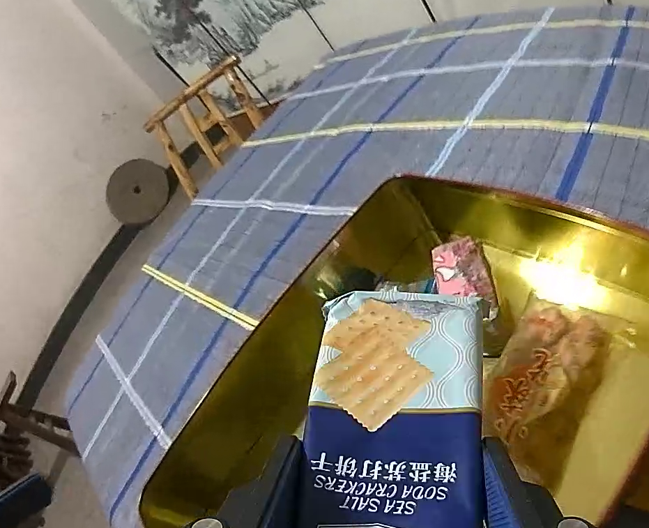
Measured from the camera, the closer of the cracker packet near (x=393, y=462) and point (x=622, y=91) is the cracker packet near (x=393, y=462).
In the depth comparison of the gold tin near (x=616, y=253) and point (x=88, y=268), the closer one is the gold tin near (x=616, y=253).
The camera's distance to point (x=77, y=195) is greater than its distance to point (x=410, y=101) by 226.9 cm.
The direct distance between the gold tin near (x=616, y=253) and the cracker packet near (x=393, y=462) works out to 12.6 cm.
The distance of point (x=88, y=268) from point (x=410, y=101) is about 301.6 cm.
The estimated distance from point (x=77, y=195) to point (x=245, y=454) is 304.9 cm.
